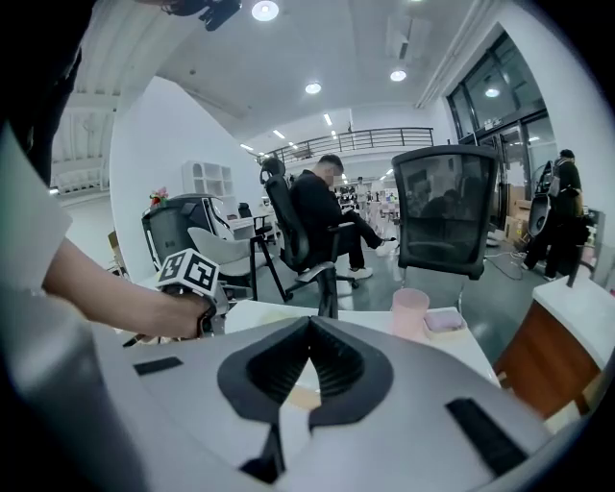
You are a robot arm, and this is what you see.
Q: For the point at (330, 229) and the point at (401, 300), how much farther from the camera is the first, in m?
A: The depth gap between the point at (401, 300) and the farther point at (330, 229) is 0.690 m.
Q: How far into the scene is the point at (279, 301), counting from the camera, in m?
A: The distance from the camera to the point at (279, 301) is 1.228 m.
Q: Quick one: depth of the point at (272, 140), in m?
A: From where the picture was taken, the point at (272, 140) is about 5.359 m away.
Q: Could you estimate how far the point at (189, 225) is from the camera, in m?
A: In camera coordinates, the point at (189, 225) has a depth of 0.915 m.
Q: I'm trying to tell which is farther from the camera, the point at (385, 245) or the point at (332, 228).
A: Of the point at (385, 245) and the point at (332, 228), the camera is farther from the point at (385, 245).
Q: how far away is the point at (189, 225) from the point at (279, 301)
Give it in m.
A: The distance of the point at (279, 301) from the point at (189, 225) is about 0.970 m.
